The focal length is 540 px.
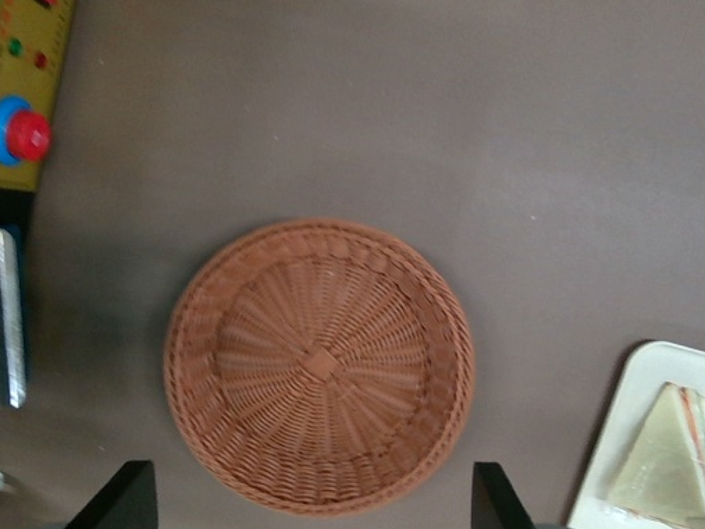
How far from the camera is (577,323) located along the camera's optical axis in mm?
555

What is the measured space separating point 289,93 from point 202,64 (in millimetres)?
89

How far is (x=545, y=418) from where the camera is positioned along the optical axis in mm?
566

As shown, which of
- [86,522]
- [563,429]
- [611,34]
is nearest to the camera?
[86,522]

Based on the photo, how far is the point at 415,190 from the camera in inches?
21.36

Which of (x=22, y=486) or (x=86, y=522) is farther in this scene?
(x=22, y=486)

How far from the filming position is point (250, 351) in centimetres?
55.4

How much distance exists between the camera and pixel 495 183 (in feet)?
1.776

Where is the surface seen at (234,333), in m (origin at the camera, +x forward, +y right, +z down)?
(0.553, -0.122, 0.071)

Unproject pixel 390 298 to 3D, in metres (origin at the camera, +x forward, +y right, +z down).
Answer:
(0.544, 0.038, 0.035)

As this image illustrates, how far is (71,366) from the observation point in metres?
0.565

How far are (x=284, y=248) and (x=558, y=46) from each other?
328 mm

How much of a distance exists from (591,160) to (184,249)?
41.8cm

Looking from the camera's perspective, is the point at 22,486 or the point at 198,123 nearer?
the point at 198,123

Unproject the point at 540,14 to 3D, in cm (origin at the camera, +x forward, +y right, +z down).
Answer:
(52.6, 17.9, -23.8)

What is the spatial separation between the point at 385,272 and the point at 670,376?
324mm

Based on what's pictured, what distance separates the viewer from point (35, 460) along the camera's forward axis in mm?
576

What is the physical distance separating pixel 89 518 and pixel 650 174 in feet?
1.875

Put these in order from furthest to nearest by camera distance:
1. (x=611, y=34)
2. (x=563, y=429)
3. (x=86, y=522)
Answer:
(x=563, y=429) > (x=611, y=34) > (x=86, y=522)

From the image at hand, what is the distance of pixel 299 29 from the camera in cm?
53.0

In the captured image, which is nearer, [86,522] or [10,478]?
[86,522]

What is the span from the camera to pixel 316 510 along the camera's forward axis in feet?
1.708

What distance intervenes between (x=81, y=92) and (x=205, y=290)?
0.229 meters
